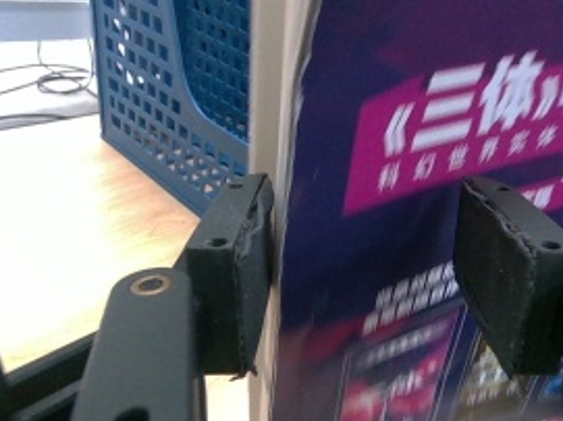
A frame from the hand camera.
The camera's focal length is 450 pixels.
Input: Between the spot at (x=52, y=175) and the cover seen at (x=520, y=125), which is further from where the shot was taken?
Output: The spot at (x=52, y=175), it's more distant.
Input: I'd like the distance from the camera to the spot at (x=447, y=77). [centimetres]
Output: Approximately 10.6 cm.
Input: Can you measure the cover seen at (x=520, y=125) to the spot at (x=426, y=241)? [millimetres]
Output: ~45 mm
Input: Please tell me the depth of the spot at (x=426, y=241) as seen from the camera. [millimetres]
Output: 111 mm from the camera.
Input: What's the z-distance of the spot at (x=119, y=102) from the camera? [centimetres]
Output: Close to 43.8 cm.
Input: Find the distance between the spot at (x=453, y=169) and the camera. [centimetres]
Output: Roughly 11.2 cm.
